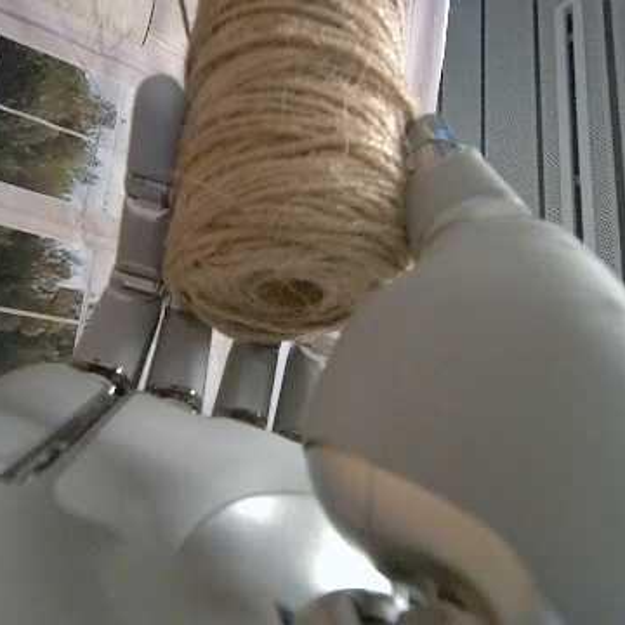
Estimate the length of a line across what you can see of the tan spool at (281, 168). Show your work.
True span ≈ 5.6 cm
Endpoints: (178, 165), (405, 173)
Apparent span = √((405 − 178)² + (173 − 165)²) = 227 px
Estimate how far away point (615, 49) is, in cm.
115.1
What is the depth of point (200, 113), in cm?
9.6
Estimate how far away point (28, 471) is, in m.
0.058
